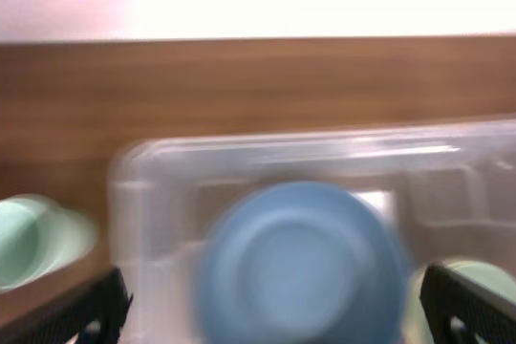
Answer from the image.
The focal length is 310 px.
- the small cream round cup seen at (32, 237) lateral offset from jaws: Left by 23.5 centimeters.
- left/right shift for the blue bowl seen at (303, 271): Right by 2.8 centimeters.
- jaw tip to the container seen at (473, 182) distance: 38.0 centimeters.
